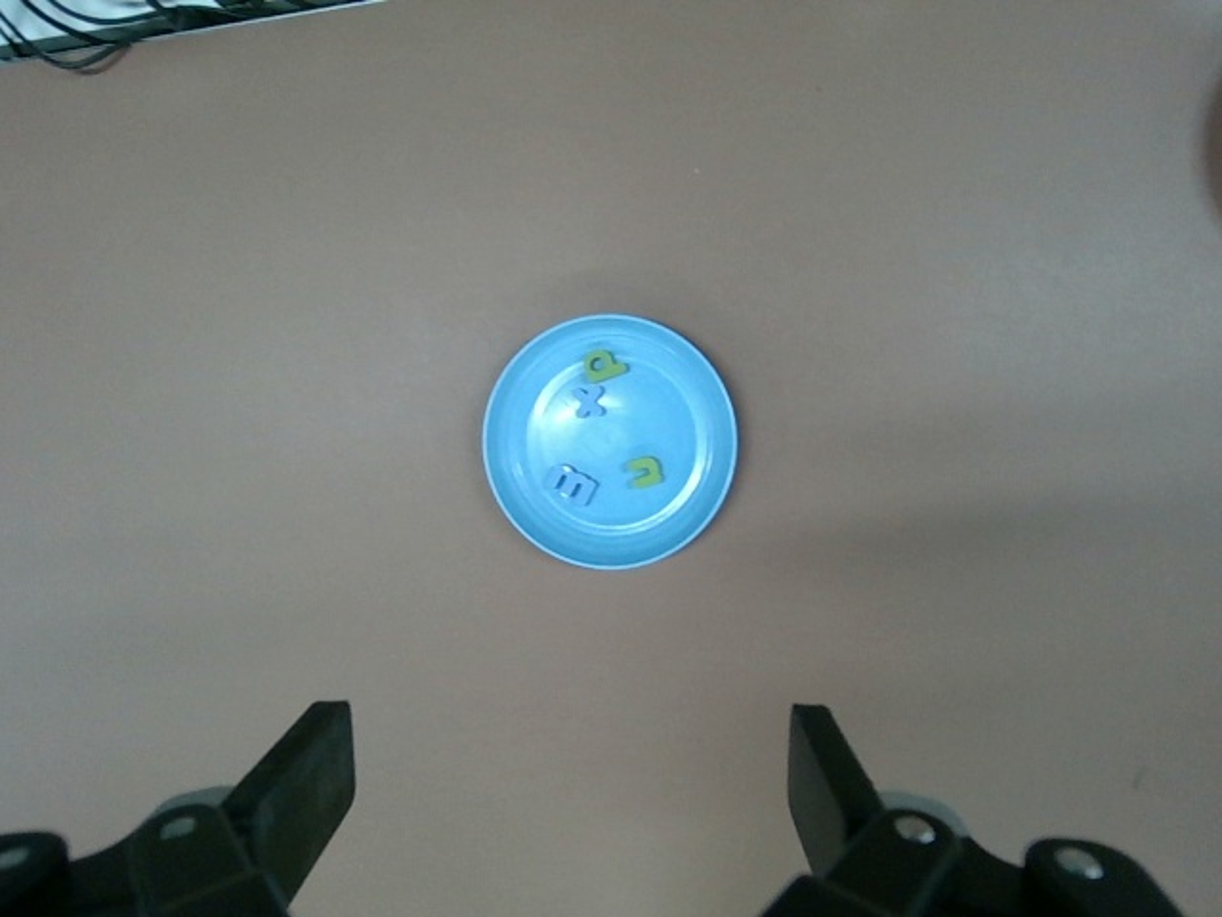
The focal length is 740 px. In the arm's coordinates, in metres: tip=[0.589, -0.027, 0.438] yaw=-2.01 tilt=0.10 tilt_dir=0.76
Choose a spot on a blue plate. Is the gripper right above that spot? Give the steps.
Blue plate: at (673, 520)
Spot straight below the gripper: (654, 513)
Gap right in the picture ≈ 0.016 m
Gap up in the picture ≈ -0.005 m
Picture right, in the arm's axes = (cos(yaw), sin(yaw)) = (cos(-2.01), sin(-2.01)) = (-0.425, -0.905)
Picture up, in the arm's axes = (-sin(yaw), cos(yaw)) = (0.905, -0.425)
Move = gap right · picture right + gap up · picture up = 0.016 · (-0.425, -0.905) + (-0.005) · (0.905, -0.425) = (-0.011, -0.012) m
Target = tip + move = (0.589, -0.027) + (-0.011, -0.012) = (0.578, -0.039) m
Length of the move = √((-0.011)² + (-0.012)²) = 0.016 m
Lined up (within 0.02 m)? 0.016 < 0.02, so yes
